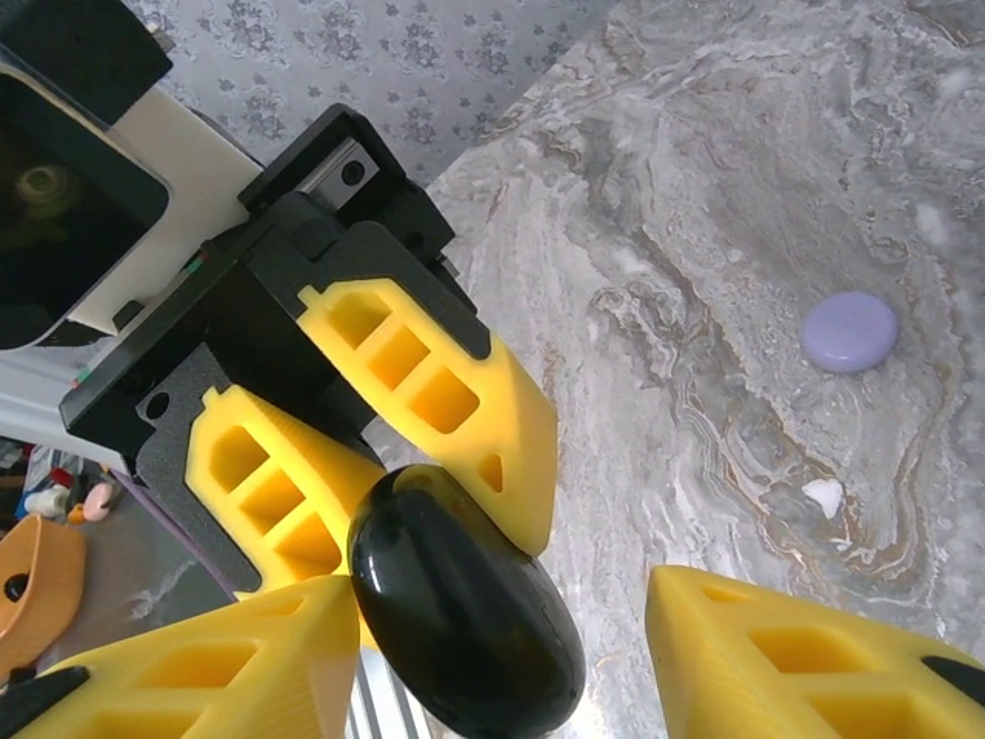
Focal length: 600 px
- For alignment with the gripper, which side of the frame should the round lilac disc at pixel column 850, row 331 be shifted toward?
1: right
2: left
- 2
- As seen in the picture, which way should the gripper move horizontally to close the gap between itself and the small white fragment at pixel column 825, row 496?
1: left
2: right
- 2
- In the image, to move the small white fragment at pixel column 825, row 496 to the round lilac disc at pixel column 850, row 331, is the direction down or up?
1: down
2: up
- 2
